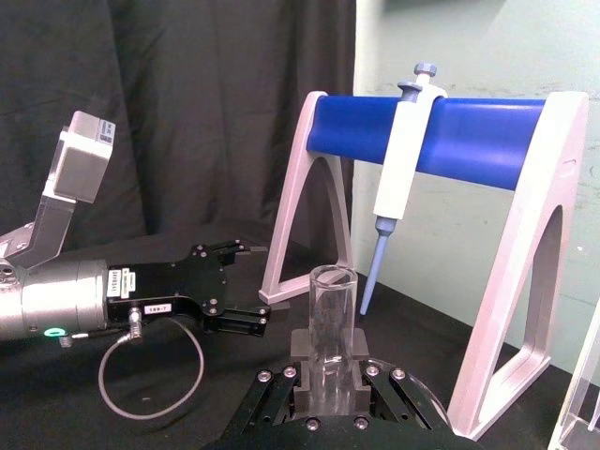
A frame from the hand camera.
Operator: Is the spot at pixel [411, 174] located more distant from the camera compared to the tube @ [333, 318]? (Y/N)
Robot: Y
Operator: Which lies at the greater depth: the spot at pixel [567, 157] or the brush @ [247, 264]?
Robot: No brush in view, so I can't say.
